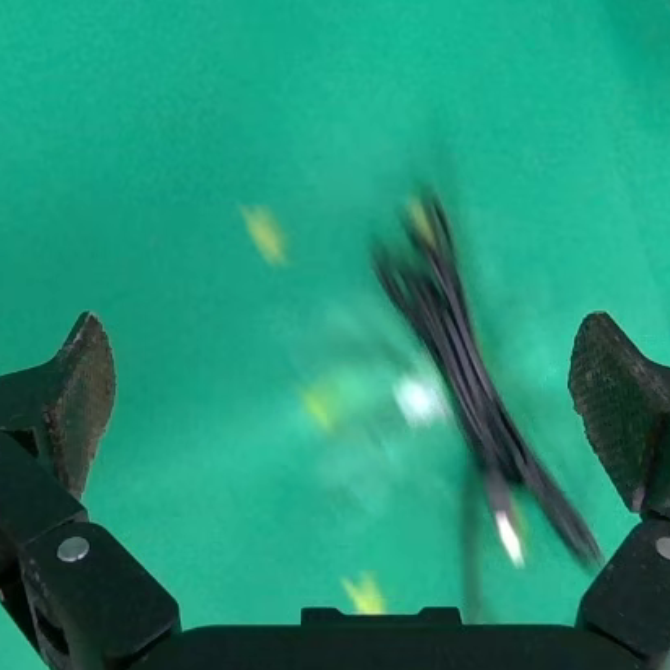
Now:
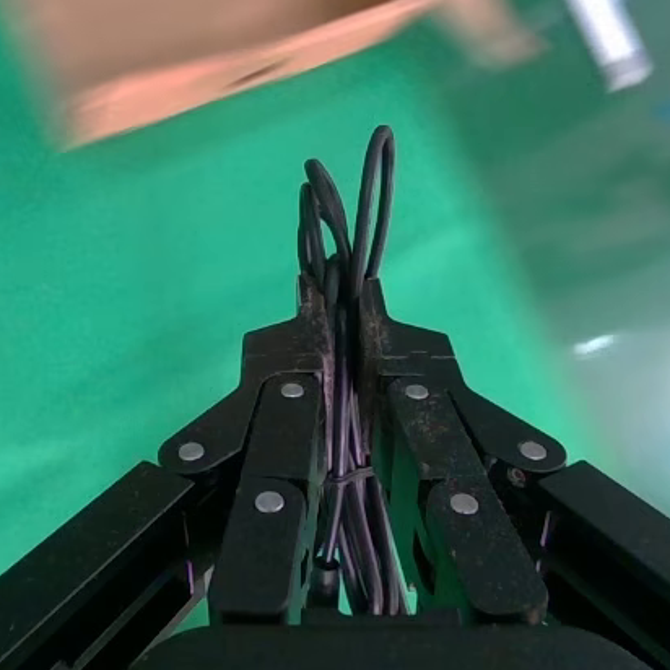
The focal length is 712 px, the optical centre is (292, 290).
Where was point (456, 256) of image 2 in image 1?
out of view
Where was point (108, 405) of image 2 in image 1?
out of view
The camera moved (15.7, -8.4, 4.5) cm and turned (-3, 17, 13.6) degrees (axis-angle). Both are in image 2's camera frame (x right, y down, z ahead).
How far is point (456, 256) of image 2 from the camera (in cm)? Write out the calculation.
Match in image 1: out of view, so can't triangulate
Depth ~ 39.4 cm
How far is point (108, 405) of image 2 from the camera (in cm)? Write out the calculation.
Match in image 1: out of view, so can't triangulate
Depth ~ 30.0 cm
